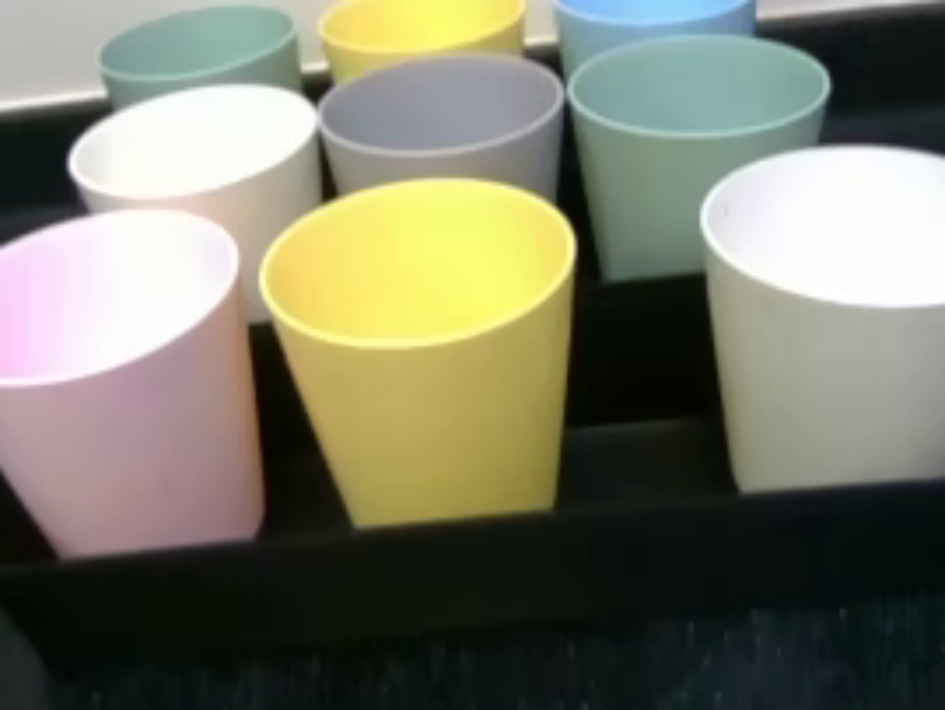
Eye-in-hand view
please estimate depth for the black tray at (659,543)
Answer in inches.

The z-distance from the camera to the black tray at (659,543) is 10.7 inches.

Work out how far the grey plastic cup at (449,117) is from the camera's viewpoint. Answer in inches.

Seen from the camera, the grey plastic cup at (449,117) lies at a depth of 14.9 inches.

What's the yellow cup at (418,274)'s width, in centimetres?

A grasp on the yellow cup at (418,274) requires a jaw opening of about 6.3 centimetres.

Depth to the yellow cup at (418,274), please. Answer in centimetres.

The yellow cup at (418,274) is at a depth of 30.8 centimetres.

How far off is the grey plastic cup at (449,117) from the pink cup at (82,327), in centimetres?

The segment joining the pink cup at (82,327) and the grey plastic cup at (449,117) has a length of 14.4 centimetres.

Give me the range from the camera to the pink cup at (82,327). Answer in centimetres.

The range from the camera to the pink cup at (82,327) is 29.8 centimetres.

